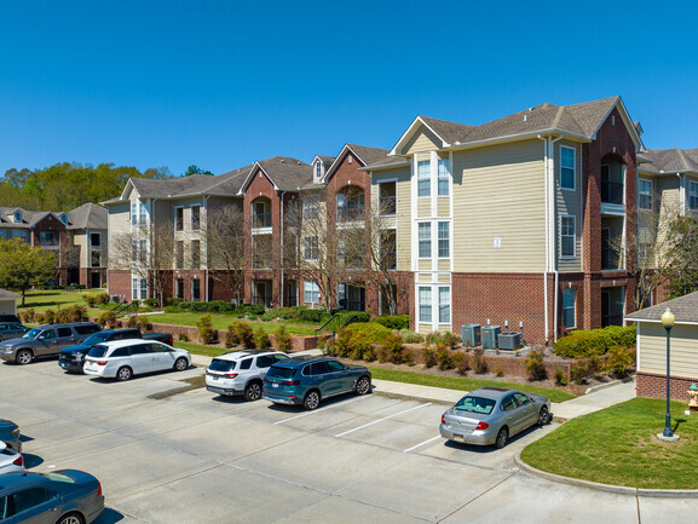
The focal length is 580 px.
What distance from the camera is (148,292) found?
168 feet

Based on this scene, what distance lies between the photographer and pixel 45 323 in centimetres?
4282

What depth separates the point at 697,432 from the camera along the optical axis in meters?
14.2

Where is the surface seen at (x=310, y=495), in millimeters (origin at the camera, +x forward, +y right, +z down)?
(11662, -770, 4657)

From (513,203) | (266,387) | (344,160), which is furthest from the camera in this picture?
(344,160)

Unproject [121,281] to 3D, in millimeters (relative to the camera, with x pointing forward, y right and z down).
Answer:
(53985, -20819, 1774)

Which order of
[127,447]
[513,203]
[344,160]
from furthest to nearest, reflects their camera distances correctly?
[344,160] → [513,203] → [127,447]

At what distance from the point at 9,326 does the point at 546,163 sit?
32394mm

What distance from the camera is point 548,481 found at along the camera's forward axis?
12091mm

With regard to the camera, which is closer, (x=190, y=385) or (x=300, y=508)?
(x=300, y=508)

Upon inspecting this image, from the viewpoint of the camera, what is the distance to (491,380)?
22.1 metres

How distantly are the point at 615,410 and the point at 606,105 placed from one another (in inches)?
677

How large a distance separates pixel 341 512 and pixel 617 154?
2535 cm

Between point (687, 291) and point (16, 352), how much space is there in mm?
35246

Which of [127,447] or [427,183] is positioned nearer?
[127,447]

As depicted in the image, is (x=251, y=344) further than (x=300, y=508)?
Yes

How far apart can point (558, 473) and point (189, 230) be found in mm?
41754

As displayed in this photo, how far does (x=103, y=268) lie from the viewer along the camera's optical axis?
78.1 metres

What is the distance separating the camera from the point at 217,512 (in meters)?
10.9

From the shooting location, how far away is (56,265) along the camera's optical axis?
74.4 metres

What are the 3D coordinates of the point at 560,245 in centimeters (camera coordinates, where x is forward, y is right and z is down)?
(2621, 959, -77)

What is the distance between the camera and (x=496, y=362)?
23.0m

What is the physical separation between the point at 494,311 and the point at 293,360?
458 inches
